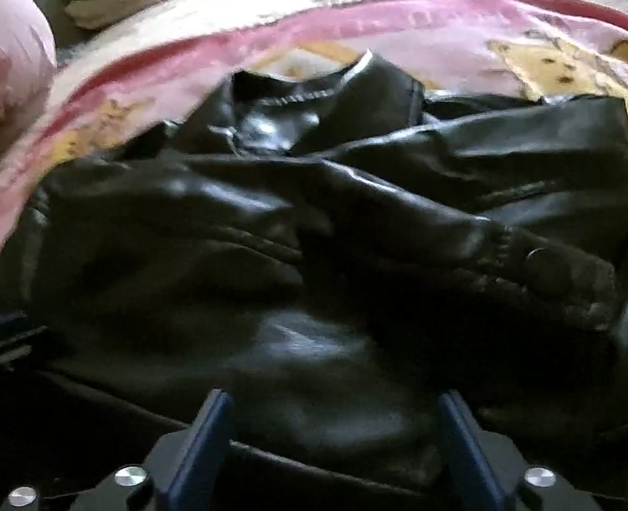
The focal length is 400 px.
what depth is the surface at <601, 490> at
Give it in m. A rough figure will do.
=> 0.09 metres
what depth is the surface at <139, 123> at
Give it in m. A rough figure will do.
=> 0.40 metres
what depth is the surface at <258, 215> at
Give it in m. A rough figure will do.
=> 0.19 metres
what depth is the surface at <588, 399> at
Give it in m. A rough figure will do.
=> 0.10 metres
what depth is the surface at <547, 491> at
Give it in m. A rough figure will do.
=> 0.06 metres
what depth is the surface at <185, 93> at
Give it in m. A rough figure will do.
=> 0.42 metres
What's the depth to the surface at <356, 499> in m? A rough figure will do.
=> 0.10 metres
